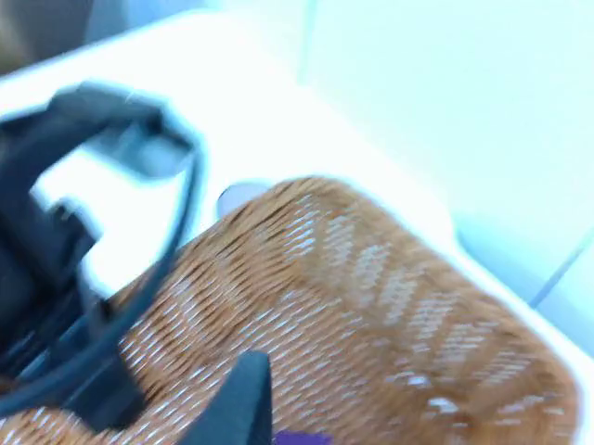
the basket at 371,307 depth from viewpoint: 52.1 centimetres.
the spot at pixel 39,32 depth from viewpoint: 114.3 centimetres.
the spot at pixel 359,323 depth from viewpoint: 54.5 centimetres.
the spot at pixel 388,290 depth from viewpoint: 49.1 centimetres.
the spot at pixel 436,257 depth from viewpoint: 43.9 centimetres.
the spot at pixel 230,384 depth from viewpoint: 9.7 centimetres.
real distance the spot at pixel 39,32 to the basket at 371,307: 97.7 centimetres.
